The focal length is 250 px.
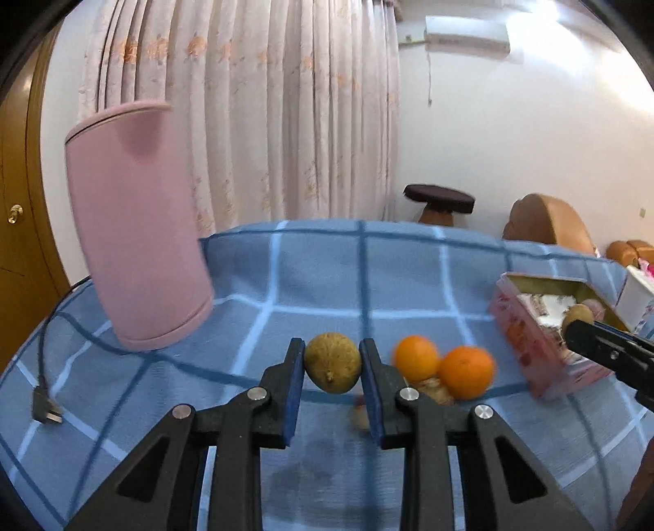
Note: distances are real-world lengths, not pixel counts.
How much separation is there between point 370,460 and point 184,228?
24.6cm

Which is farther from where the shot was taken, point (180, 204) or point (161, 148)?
point (180, 204)

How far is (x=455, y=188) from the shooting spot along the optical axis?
7.033ft

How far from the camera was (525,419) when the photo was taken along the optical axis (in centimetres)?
13.3

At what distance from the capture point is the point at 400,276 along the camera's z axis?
28.4cm

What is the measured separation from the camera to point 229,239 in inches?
12.05

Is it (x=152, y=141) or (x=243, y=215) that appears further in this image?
(x=243, y=215)

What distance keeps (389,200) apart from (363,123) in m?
0.853

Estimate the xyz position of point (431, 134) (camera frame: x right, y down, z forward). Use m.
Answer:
(0.991, -1.420, 1.986)

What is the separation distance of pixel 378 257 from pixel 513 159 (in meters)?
2.430

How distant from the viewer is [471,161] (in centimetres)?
192.7

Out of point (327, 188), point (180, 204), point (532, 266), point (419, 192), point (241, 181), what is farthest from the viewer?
point (419, 192)

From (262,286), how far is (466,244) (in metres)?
0.265

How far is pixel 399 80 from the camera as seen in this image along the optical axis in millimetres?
1756

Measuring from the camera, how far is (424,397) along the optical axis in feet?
0.243

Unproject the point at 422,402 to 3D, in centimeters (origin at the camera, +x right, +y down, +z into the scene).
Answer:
(3.0, 3.9, 7.1)

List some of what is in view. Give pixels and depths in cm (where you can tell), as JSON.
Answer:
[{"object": "white box", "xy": [638, 294]}, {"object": "tall pink cylinder", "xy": [135, 229], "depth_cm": 15.8}, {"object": "yellow-brown fruit", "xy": [332, 362], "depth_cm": 10.3}, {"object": "tin", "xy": [544, 351]}, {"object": "blue checked tablecloth", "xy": [319, 278], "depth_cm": 28.5}]

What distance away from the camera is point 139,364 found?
0.589ft
